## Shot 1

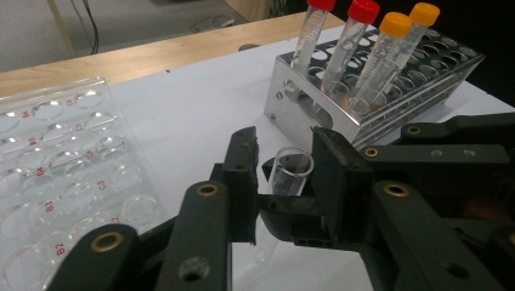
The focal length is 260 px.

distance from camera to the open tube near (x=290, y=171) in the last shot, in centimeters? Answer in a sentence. Along the camera's viewing axis, the open tube near (x=290, y=171) in the last shot is 10.7 cm out.
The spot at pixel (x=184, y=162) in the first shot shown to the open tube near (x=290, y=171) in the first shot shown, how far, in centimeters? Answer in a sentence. In the real scene, the spot at pixel (x=184, y=162) in the first shot shown and the open tube near (x=290, y=171) in the first shot shown are separated by 15.5 cm, point to point.
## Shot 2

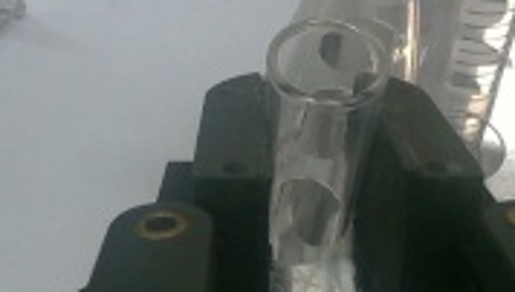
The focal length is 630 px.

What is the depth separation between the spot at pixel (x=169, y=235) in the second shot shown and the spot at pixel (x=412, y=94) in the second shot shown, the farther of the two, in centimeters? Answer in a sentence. The spot at pixel (x=412, y=94) in the second shot shown is farther from the camera than the spot at pixel (x=169, y=235) in the second shot shown by 3.1 cm.
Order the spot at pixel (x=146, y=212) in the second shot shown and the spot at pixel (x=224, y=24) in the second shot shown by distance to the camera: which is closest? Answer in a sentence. For the spot at pixel (x=146, y=212) in the second shot shown versus the spot at pixel (x=224, y=24) in the second shot shown, closer to the camera is the spot at pixel (x=146, y=212) in the second shot shown.
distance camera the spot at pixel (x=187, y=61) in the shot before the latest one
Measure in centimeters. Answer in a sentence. Looking through the camera, the spot at pixel (x=187, y=61) in the shot before the latest one is about 37.8 cm away.
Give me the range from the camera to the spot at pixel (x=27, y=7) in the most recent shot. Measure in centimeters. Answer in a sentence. The distance from the camera to the spot at pixel (x=27, y=7) in the most recent shot comes out to 27.7 cm.
